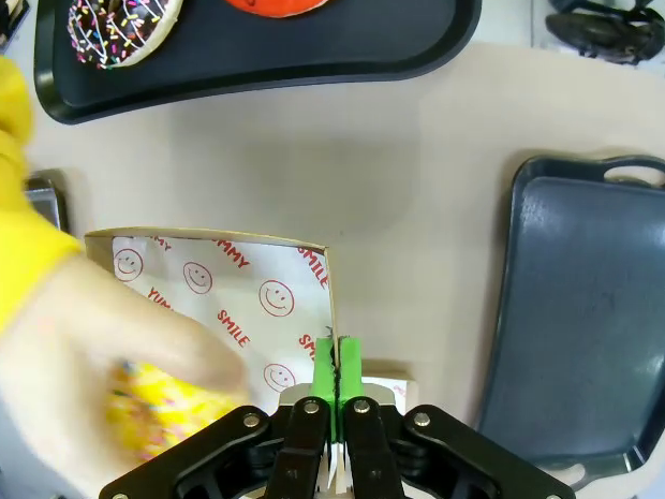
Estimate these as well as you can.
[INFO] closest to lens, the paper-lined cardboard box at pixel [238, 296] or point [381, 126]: The paper-lined cardboard box at pixel [238, 296].
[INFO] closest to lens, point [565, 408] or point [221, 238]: Point [221, 238].
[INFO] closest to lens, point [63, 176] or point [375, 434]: Point [375, 434].
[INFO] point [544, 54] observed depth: 28.7 cm.
